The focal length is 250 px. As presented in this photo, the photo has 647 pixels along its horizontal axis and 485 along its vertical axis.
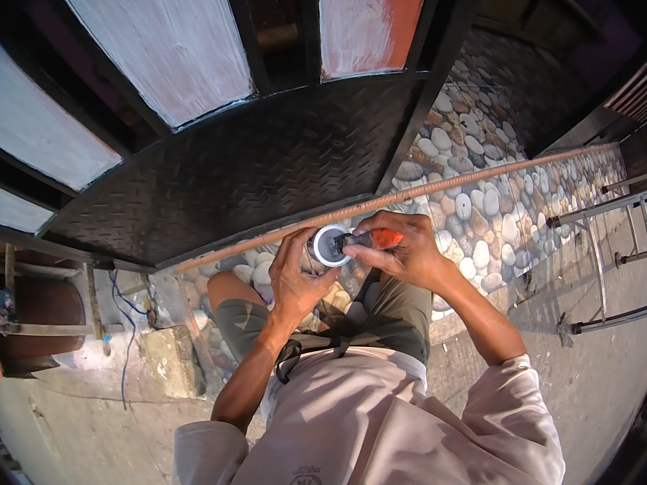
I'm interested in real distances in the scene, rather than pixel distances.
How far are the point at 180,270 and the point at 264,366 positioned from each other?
0.492 m

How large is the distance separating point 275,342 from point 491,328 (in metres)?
0.303

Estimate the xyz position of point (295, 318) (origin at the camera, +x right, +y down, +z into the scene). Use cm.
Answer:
(-4.0, 10.6, 33.6)

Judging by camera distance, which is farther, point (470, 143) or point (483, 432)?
point (470, 143)

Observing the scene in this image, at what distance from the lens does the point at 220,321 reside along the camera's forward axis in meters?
0.553

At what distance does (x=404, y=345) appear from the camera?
48.4 cm

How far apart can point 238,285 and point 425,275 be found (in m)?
0.501

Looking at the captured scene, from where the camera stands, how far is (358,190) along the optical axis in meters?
0.602

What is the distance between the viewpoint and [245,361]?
0.329m

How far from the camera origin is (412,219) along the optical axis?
0.245 metres

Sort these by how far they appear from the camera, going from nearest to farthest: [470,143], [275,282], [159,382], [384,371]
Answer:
[275,282], [384,371], [159,382], [470,143]

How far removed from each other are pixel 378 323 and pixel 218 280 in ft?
1.350

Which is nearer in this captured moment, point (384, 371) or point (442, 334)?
point (384, 371)

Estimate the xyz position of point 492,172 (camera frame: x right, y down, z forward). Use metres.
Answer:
(0.609, -0.257, 0.721)

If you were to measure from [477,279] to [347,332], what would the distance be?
1.544 feet

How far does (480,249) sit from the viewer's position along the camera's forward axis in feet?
2.345

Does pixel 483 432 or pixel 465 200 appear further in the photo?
pixel 465 200

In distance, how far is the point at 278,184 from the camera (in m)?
0.449

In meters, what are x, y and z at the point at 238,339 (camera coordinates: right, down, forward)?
(-0.194, 0.219, 0.511)

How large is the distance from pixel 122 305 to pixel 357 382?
3.229ft

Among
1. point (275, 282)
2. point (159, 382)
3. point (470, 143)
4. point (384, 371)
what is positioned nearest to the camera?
point (275, 282)

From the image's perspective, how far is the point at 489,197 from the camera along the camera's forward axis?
72.1cm

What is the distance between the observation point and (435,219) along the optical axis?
0.715 metres
